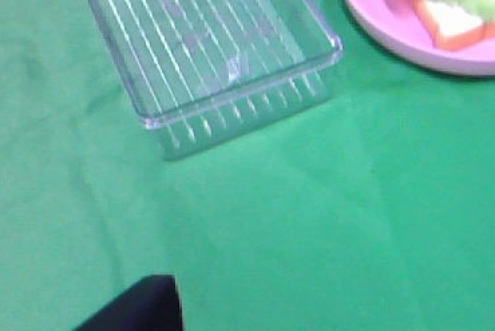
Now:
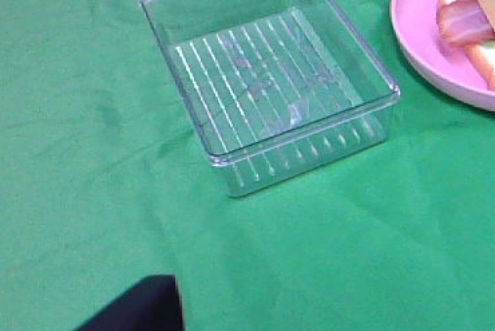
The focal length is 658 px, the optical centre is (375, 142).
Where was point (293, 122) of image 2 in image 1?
[232, 79]
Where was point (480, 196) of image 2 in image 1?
[423, 159]
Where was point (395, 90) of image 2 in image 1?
[338, 47]
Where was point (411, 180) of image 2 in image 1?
[353, 142]
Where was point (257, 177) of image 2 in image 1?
[193, 138]
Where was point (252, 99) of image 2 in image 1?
[187, 53]
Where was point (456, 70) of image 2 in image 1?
[402, 25]
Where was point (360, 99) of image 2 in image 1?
[302, 56]
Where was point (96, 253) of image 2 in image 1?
[21, 219]
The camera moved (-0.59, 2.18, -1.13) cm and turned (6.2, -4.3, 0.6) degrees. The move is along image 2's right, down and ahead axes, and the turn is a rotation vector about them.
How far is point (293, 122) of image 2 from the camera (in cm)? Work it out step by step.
In image 1: (232, 79)
Lens distortion: small
Corrected for the turn = (232, 79) rotated by (-6.2, 4.3, -0.6) degrees = (283, 152)
Parallax in y = 152 - 122 = 30 px
Pixels from centre = 152 - 142 = 10 px
Depth = (focal length * move down - pixels from centre * move ahead) / parallax = (658 * 2.18 - 10 * (-1.13)) / 30 = (1434.44 - (-11.3)) / 30 = 1445.74 / 30 = 48.2 cm
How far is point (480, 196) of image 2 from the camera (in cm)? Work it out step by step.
In image 1: (423, 159)
Lens distortion: small
Corrected for the turn = (423, 159) rotated by (-6.2, 4.3, -0.6) degrees = (474, 230)
Parallax in y = 230 - 196 = 34 px
Pixels from centre = 230 - 142 = 88 px
Depth = (focal length * move down - pixels from centre * move ahead) / parallax = (658 * 2.18 - 88 * (-1.13)) / 34 = (1434.44 - (-99.44)) / 34 = 1533.88 / 34 = 45.1 cm
